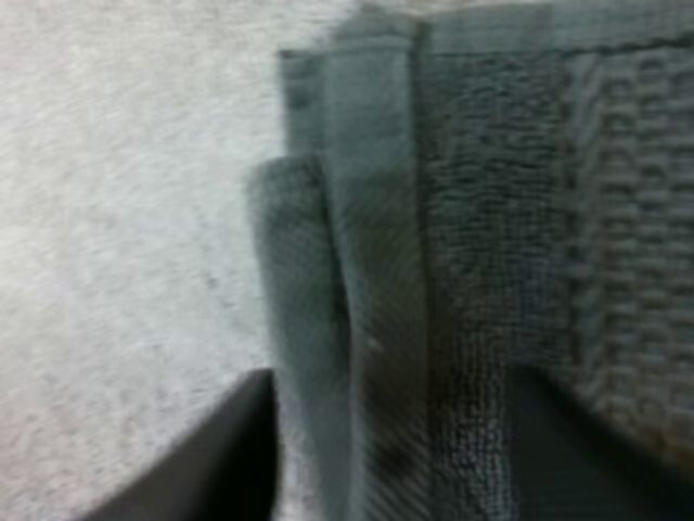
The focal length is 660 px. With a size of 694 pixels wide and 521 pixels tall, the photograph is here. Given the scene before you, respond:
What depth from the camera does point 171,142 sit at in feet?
0.575

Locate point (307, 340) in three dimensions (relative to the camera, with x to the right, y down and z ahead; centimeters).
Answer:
(-1.0, 1.5, 14.2)

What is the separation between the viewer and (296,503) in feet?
0.591

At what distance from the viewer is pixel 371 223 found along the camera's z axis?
128 mm

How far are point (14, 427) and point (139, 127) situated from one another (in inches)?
5.51

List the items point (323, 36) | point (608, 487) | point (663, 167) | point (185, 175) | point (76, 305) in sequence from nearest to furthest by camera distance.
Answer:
point (608, 487), point (663, 167), point (323, 36), point (185, 175), point (76, 305)

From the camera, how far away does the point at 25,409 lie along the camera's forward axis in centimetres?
24.4

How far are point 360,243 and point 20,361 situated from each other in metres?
0.166

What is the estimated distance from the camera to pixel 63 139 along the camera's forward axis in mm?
194

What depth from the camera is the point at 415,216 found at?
126 mm

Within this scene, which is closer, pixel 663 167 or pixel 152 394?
pixel 663 167

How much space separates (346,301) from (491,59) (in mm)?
56

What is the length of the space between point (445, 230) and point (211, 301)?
78 mm

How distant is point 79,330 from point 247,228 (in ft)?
0.266

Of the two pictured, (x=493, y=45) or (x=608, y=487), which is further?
(x=493, y=45)

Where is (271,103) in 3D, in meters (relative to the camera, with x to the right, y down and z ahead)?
(-0.020, -0.040, 0.158)

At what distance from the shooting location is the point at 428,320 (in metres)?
0.129

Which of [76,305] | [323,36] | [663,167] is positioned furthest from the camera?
[76,305]

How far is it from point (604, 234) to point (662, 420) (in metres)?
0.039

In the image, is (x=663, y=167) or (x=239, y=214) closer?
(x=663, y=167)

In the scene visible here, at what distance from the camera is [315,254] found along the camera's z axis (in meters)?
0.136

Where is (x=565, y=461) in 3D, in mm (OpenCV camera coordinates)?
(27, 24, 84)

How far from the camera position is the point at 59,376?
0.748 ft
